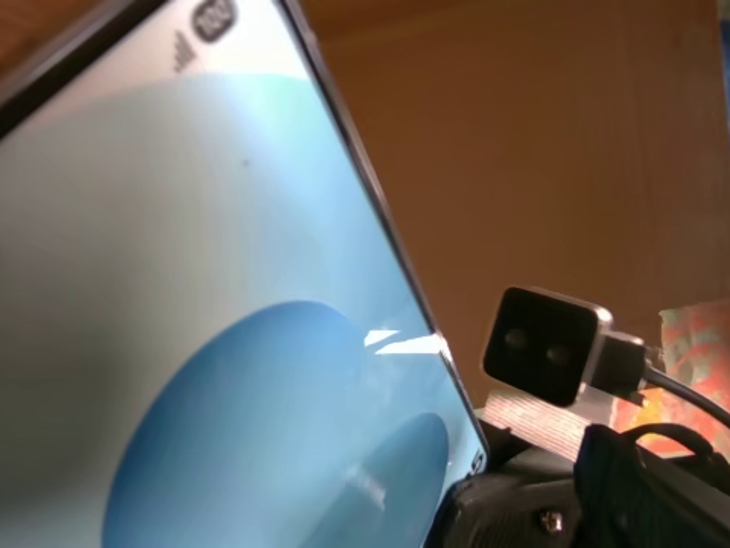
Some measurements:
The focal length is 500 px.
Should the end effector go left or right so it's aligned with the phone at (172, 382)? Left, I think.
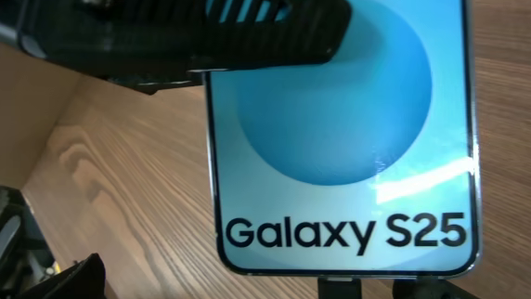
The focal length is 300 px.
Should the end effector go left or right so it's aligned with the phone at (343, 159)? Right, I think.
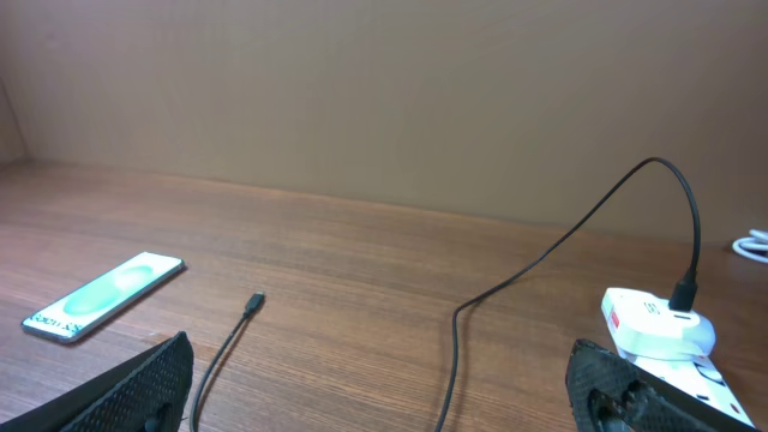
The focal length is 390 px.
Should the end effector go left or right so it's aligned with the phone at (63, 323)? Left, I think.
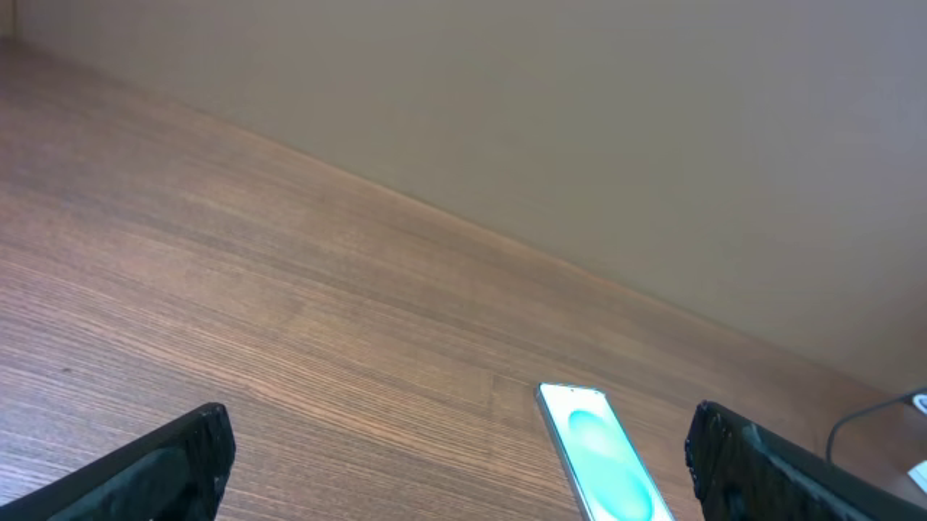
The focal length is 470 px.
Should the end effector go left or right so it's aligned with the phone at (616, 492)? Right, I think.
